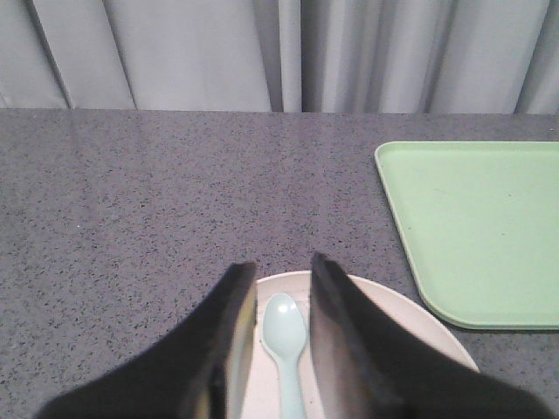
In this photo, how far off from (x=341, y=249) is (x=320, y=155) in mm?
162

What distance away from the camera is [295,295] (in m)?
0.335

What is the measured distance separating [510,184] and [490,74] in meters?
0.199

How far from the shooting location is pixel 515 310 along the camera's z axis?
1.098 ft

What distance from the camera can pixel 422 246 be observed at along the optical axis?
393 millimetres

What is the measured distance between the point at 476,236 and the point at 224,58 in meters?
0.380

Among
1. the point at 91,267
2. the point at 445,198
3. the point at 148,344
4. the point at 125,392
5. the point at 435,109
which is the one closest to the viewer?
the point at 125,392

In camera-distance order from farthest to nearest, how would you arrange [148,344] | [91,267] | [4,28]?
[4,28]
[91,267]
[148,344]

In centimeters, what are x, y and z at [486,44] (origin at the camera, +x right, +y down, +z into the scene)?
(27.2, -19.2, 57.1)

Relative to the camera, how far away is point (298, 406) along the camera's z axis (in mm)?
275

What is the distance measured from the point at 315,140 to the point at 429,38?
0.203 metres

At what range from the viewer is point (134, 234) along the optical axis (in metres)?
0.407

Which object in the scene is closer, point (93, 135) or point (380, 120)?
point (93, 135)

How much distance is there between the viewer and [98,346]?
31.1 centimetres

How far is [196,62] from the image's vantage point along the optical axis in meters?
0.578

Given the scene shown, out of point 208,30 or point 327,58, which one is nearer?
point 208,30

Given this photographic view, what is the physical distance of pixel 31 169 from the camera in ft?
1.622

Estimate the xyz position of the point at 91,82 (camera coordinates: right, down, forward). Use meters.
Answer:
(-0.259, -0.148, 0.592)

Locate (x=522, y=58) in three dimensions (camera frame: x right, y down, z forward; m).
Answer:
(0.321, -0.174, 0.571)

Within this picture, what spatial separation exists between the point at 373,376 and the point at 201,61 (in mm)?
563

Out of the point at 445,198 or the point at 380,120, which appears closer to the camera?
the point at 445,198

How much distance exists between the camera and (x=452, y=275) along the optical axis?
364 mm

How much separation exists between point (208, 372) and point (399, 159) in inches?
18.83
